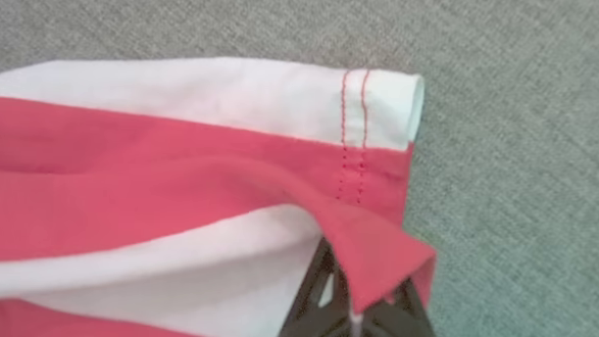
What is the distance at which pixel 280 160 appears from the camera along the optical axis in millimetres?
147

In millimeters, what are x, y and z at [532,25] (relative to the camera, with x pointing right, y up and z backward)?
(67, 41, -141)

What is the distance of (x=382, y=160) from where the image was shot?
0.140 m

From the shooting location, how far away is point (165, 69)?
0.156 metres

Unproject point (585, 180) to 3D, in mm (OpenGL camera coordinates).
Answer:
(78, -3, -131)

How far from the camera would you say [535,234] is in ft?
0.430

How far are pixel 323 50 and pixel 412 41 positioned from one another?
26mm

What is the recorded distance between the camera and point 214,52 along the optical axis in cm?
15.7

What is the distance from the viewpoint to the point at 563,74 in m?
0.137

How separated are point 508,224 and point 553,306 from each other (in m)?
0.025

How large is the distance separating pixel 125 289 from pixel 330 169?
71 mm

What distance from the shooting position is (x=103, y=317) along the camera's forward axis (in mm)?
156

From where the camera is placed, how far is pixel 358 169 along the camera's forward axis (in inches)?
5.56

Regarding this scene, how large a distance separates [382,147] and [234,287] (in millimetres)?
59

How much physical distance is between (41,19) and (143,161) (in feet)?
0.198

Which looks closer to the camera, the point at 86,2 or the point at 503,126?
the point at 503,126

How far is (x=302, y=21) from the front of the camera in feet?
0.501

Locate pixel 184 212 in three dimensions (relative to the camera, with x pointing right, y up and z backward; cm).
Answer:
(-3.3, -1.3, -14.7)

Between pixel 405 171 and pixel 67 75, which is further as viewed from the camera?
pixel 67 75

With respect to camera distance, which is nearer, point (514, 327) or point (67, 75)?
point (514, 327)

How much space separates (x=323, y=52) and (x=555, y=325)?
0.100m
